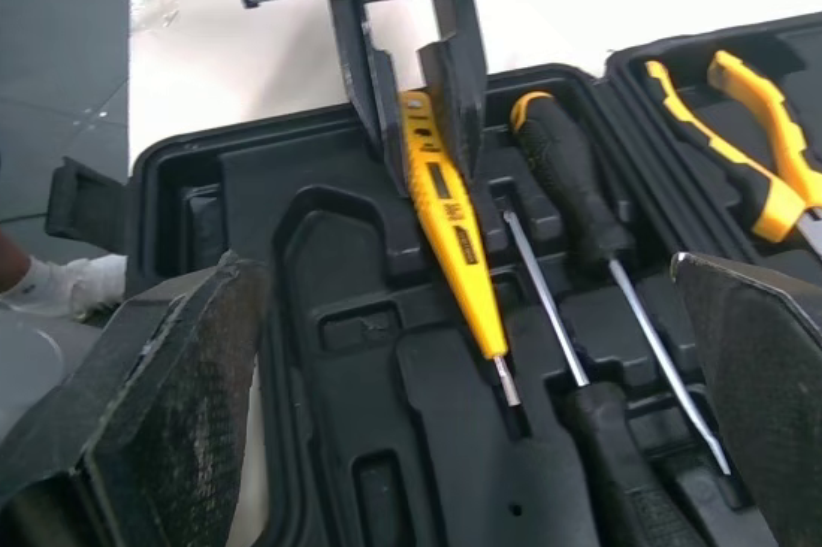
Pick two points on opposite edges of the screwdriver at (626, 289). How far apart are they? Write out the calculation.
Actual span ≈ 14.0 cm
Edges: (528, 94), (698, 432)
Apparent span = √((698 - 528)² + (432 - 94)²) = 378 px
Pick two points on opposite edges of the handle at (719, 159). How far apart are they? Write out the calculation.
Actual span ≈ 7.0 cm
Edges: (662, 102), (791, 231)
Apparent span = √((791 - 662)² + (231 - 102)²) = 182 px
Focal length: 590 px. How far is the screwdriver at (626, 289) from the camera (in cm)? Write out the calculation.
Distance = focal length · actual span / apparent span = 590 · 14.0 / 378 = 21.9 cm
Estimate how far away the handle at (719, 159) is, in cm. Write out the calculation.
Distance = focal length · actual span / apparent span = 590 · 7.0 / 182 = 22.7 cm
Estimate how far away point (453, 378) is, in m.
0.183
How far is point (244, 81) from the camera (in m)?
0.301
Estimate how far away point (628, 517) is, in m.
0.157
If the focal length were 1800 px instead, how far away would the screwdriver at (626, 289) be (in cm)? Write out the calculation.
Distance = focal length · actual span / apparent span = 1800 · 14.0 / 378 = 66.7 cm
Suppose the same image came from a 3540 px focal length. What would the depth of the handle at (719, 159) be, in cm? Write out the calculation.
Distance = focal length · actual span / apparent span = 3540 · 7.0 / 182 = 136.2 cm
